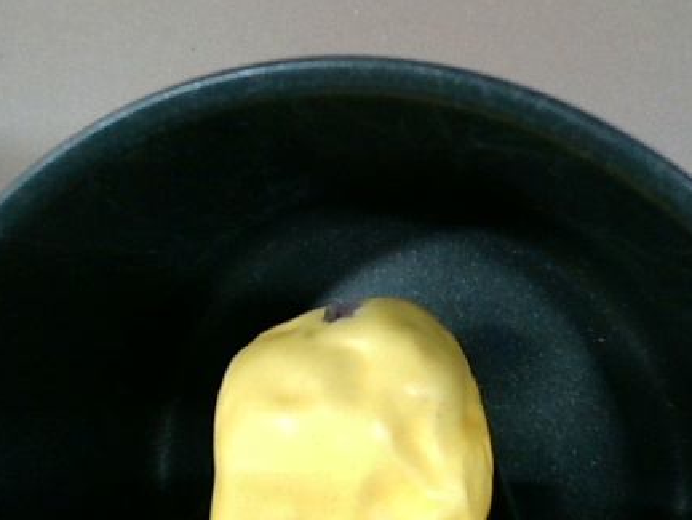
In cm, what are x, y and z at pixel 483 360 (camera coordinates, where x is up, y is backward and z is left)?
(-2.7, -16.2, -3.7)

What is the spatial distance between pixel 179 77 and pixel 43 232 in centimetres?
10.0

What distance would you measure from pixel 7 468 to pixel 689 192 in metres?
0.142

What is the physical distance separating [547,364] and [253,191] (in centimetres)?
8.6

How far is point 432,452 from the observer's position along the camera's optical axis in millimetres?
110

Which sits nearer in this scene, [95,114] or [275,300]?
[275,300]

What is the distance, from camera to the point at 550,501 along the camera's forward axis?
6.08 inches

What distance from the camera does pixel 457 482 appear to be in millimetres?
110

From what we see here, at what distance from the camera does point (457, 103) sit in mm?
87

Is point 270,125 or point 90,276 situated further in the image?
point 90,276

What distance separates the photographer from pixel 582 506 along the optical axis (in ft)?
0.500

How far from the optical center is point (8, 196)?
105 millimetres

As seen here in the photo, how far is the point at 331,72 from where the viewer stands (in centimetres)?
9.0

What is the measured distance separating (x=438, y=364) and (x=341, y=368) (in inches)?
0.74

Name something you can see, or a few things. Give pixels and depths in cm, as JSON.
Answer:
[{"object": "pot", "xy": [611, 300], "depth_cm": 14.8}]

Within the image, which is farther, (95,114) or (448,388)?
(95,114)

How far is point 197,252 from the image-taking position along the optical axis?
0.513 feet

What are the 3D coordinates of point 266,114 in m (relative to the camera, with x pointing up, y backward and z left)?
(0.023, -0.101, 0.013)
